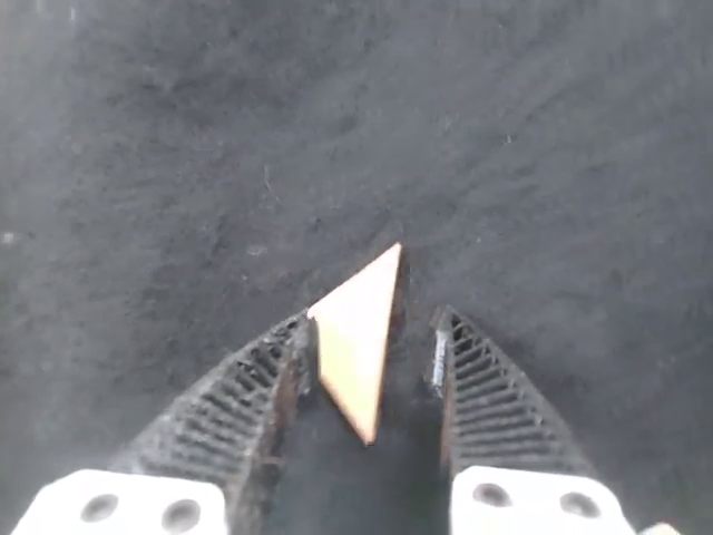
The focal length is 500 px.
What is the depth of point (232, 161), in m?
0.127
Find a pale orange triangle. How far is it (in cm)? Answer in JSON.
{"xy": [358, 340], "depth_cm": 11.9}
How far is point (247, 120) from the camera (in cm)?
12.7
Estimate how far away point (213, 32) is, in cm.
12.6
